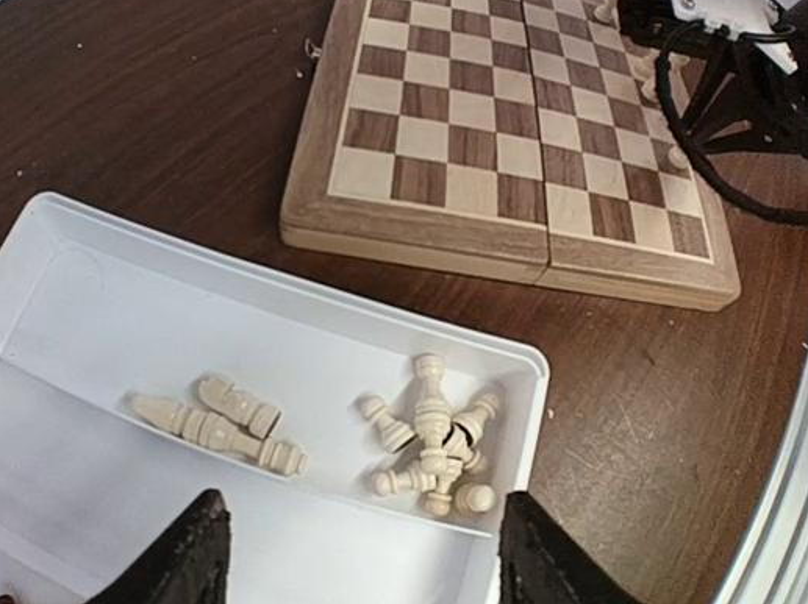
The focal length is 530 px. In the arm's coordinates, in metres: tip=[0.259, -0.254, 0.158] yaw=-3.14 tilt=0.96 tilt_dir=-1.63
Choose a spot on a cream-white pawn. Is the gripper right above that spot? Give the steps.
Cream-white pawn: at (397, 434)
Spot straight below the gripper: (338, 524)
Gap right in the picture ~ 0.025 m
Gap up in the picture ~ 0.041 m
Picture right, in the arm's axes = (cos(yaw), sin(yaw)) = (cos(-3.14), sin(-3.14)) = (-1.000, -0.002)
Picture up, in the arm's axes = (-sin(yaw), cos(yaw)) = (0.002, -1.000)
Move = gap right * picture right + gap up * picture up = 0.025 * (-1.000, -0.002) + 0.041 * (0.002, -1.000) = (-0.025, -0.041) m
Target = tip + move = (0.259, -0.254) + (-0.025, -0.041) = (0.234, -0.295) m
Distance to move = sqrt((-0.025)**2 + (-0.041)**2) = 0.048 m
Lined up (within 0.02 m)? 0.048 >= 0.02, so no
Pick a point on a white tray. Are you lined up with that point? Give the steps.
White tray: at (28, 492)
Spot straight below the gripper: (338, 524)
Gap right in the picture ~ -0.152 m
Gap up in the picture ~ -0.003 m
Picture right, in the arm's axes = (cos(yaw), sin(yaw)) = (cos(-3.14), sin(-3.14)) = (-1.000, -0.002)
Picture up, in the arm's axes = (-sin(yaw), cos(yaw)) = (0.002, -1.000)
Move = gap right * picture right + gap up * picture up = -0.152 * (-1.000, -0.002) + (-0.003) * (0.002, -1.000) = (0.152, 0.003) m
Target = tip + move = (0.259, -0.254) + (0.152, 0.003) = (0.411, -0.251) m
Distance to move = sqrt(0.152**2 + 0.003**2) = 0.152 m
Lined up (within 0.02 m)? 0.152 >= 0.02, so no
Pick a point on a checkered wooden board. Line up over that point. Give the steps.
Checkered wooden board: at (480, 138)
Spot straight below the gripper: (338, 524)
Gap right in the picture ~ 0.077 m
Gap up in the picture ~ 0.209 m
Picture right, in the arm's axes = (cos(yaw), sin(yaw)) = (cos(-3.14), sin(-3.14)) = (-1.000, -0.002)
Picture up, in the arm's axes = (-sin(yaw), cos(yaw)) = (0.002, -1.000)
Move = gap right * picture right + gap up * picture up = 0.077 * (-1.000, -0.002) + 0.209 * (0.002, -1.000) = (-0.077, -0.209) m
Target = tip + move = (0.259, -0.254) + (-0.077, -0.209) = (0.182, -0.463) m
Distance to move = sqrt((-0.077)**2 + (-0.209)**2) = 0.223 m
Already lined up (within 0.02 m)? 0.223 >= 0.02, so no
